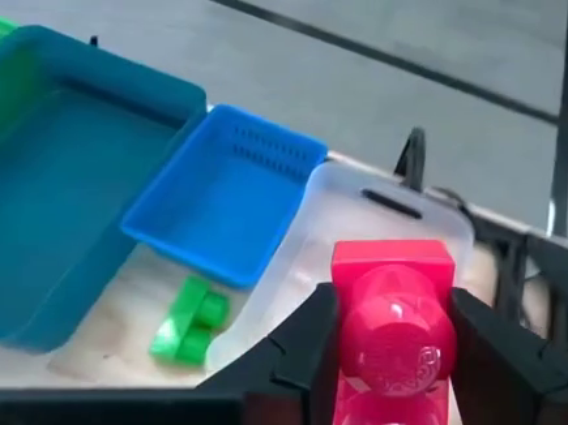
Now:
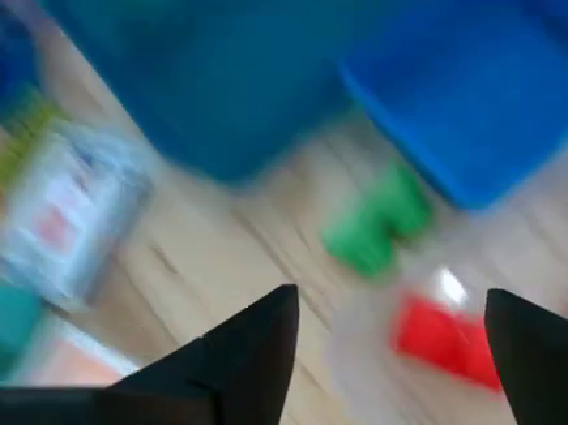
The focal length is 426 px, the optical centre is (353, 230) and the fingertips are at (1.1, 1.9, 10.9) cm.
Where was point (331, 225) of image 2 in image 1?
[152, 341]
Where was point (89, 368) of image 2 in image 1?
out of view
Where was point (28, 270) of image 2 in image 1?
out of view
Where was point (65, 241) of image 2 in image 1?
out of view
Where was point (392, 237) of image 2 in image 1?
[206, 329]
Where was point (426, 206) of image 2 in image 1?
[222, 298]
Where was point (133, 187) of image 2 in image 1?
out of view
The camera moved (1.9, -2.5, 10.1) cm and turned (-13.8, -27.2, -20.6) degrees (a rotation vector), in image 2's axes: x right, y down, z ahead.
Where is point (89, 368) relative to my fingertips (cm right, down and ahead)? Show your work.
In image 1: out of view, so can't triangulate
Depth by eye ≈ 24.3 cm
Right of the camera ≈ -15.3 cm
Down from the camera ≈ 8.0 cm
From the fingertips = (right, down, depth) − fingertips = (-15.3, 8.0, 24.3) − (1.1, 1.9, 10.9) = (-16.4, 6.1, 13.4) cm
Between the fingers? no
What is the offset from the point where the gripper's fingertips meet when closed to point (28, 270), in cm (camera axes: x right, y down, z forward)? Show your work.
In image 1: out of view, so can't triangulate
Depth by eye ≈ 26.0 cm
Right of the camera ≈ -20.1 cm
Down from the camera ≈ 2.5 cm
From the fingertips = (right, down, depth) − fingertips = (-20.1, 2.5, 26.0) − (1.1, 1.9, 10.9) = (-21.2, 0.6, 15.1) cm
Between the fingers? no
